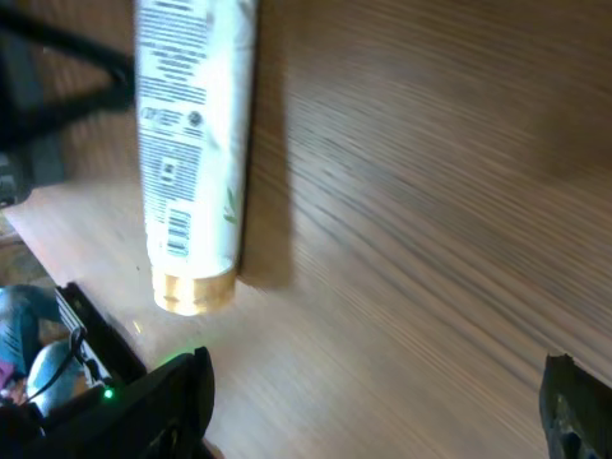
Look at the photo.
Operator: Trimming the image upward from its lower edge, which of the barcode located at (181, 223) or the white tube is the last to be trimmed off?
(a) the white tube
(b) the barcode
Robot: a
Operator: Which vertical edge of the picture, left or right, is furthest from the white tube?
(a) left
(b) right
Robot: b
